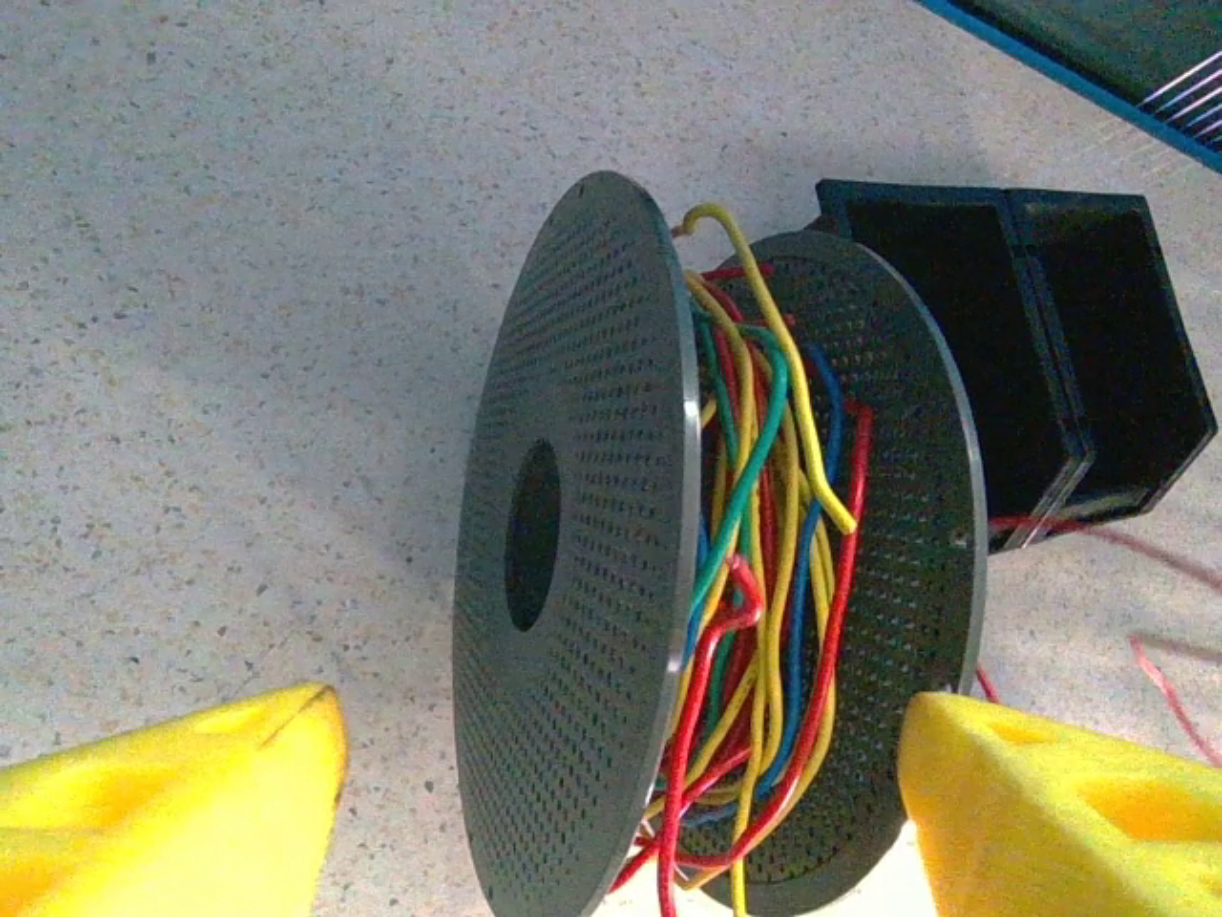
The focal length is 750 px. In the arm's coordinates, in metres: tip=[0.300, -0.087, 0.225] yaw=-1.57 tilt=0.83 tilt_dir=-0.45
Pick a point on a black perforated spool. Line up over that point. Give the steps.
Black perforated spool: at (573, 574)
Spot straight below the gripper: (380, 676)
Gap right in the picture ≈ 0.021 m
Gap up in the picture ≈ 0.027 m
Picture right, in the arm's axes = (cos(yaw), sin(yaw)) = (cos(-1.57), sin(-1.57)) = (0.001, -1.000)
Picture up, in the arm's axes = (-sin(yaw), cos(yaw)) = (1.000, 0.001)
Move = gap right × picture right + gap up × picture up = 0.021 × (0.001, -1.000) + 0.027 × (1.000, 0.001) = (0.027, -0.021) m
Target = tip + move = (0.300, -0.087) + (0.027, -0.021) = (0.327, -0.108) m
Length of the move = √(0.027² + (-0.021)²) = 0.034 m
Lined up before the move (within 0.02 m)? 0.034 ≥ 0.02, so no
